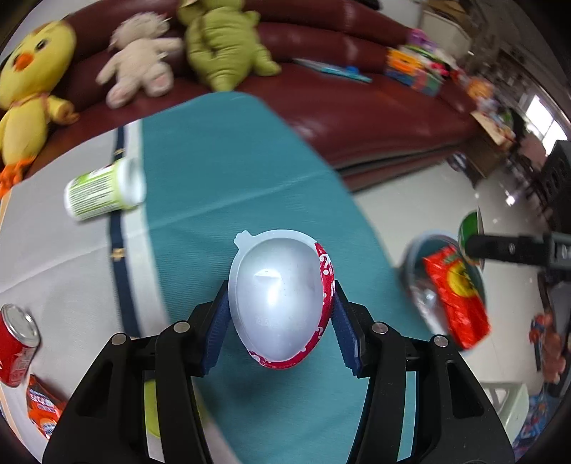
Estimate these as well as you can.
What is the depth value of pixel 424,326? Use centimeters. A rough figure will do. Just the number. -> 17
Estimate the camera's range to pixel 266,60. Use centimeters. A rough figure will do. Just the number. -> 51
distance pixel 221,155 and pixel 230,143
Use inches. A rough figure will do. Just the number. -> 1
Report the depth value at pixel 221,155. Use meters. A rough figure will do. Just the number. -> 0.25
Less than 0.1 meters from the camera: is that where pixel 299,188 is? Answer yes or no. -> no
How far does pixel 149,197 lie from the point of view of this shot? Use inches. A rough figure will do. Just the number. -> 8
